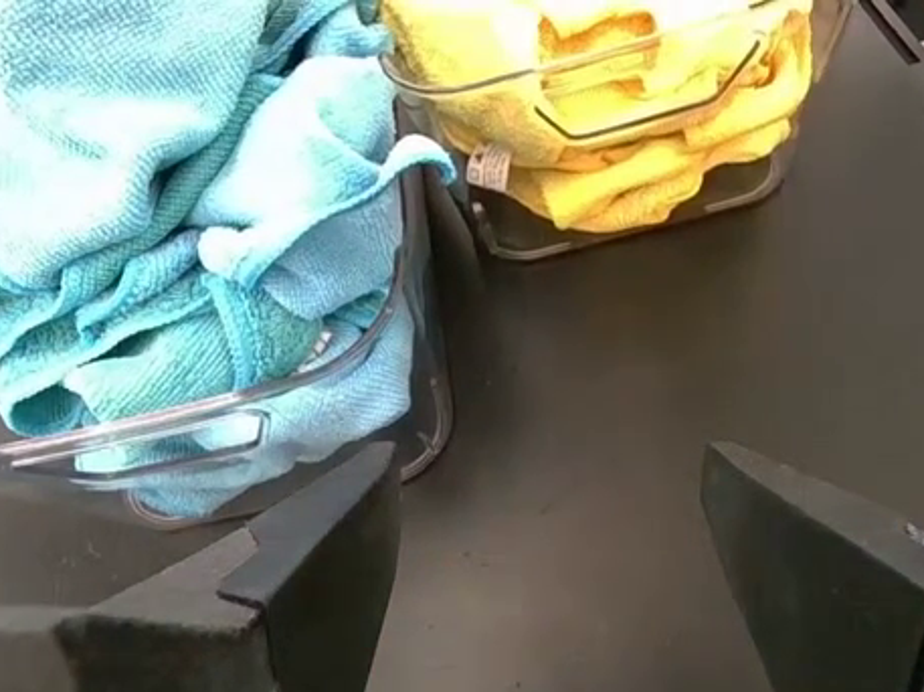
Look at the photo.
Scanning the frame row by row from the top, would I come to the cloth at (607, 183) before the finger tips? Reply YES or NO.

YES

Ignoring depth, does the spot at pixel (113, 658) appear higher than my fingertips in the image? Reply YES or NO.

NO

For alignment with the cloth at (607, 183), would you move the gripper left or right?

right

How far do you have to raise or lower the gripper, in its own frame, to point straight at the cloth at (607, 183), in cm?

up 4 cm

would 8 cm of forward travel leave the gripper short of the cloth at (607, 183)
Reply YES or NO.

YES

